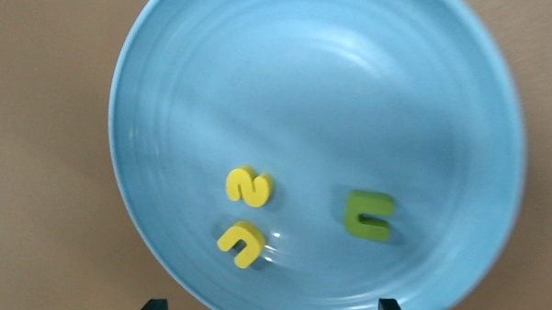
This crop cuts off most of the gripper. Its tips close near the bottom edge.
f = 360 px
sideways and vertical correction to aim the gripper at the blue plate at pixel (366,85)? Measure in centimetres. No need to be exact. 4cm to the right / 10cm up
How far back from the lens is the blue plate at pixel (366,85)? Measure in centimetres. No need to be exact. about 16cm
